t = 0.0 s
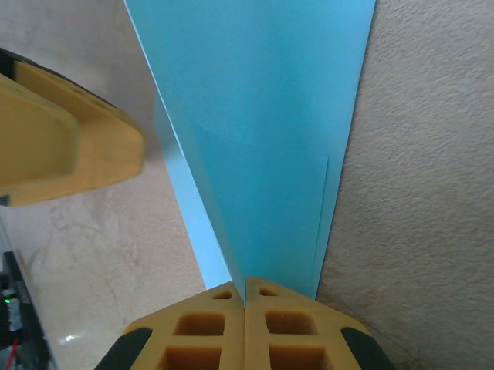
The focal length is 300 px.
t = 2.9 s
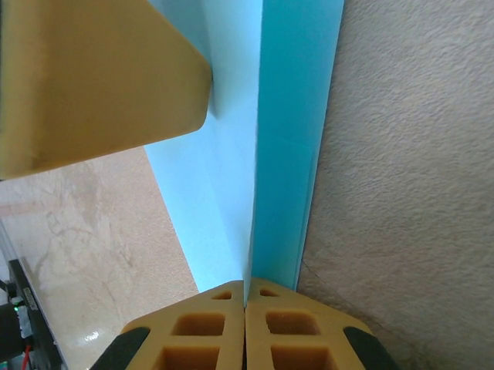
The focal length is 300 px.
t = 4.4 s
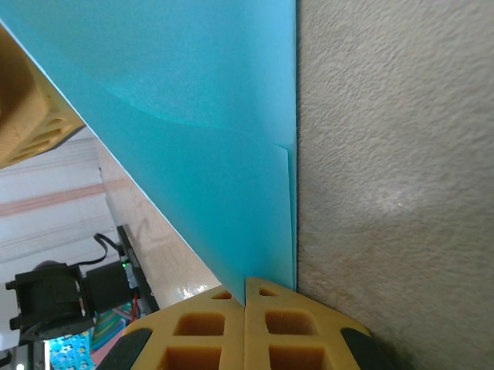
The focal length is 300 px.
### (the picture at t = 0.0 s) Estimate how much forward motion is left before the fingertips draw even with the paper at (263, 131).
The approach-axis offset between the TCP and the paper at (263, 131) is 1in.

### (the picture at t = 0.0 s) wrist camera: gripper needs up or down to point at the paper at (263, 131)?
To point right at the paper at (263, 131), the image-frame shift for the gripper is up.

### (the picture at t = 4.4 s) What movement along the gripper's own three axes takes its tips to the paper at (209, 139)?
In the tool frame, the paper at (209, 139) is offset from the fingertips by 0in to the left, 2in up and 0in forward.

